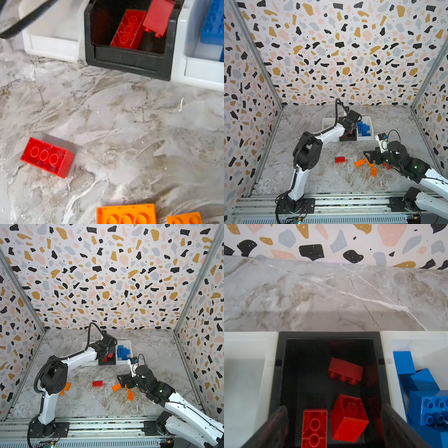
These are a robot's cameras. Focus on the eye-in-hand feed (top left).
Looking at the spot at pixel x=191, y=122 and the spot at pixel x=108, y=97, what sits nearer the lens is the spot at pixel x=191, y=122.
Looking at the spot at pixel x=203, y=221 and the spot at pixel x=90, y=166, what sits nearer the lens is the spot at pixel x=203, y=221.
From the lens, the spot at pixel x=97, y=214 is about 0.269m away.
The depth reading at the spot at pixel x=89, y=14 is 0.308m.
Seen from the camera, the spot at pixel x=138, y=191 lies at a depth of 0.279m.
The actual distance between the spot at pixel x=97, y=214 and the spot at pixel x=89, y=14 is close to 0.226m.
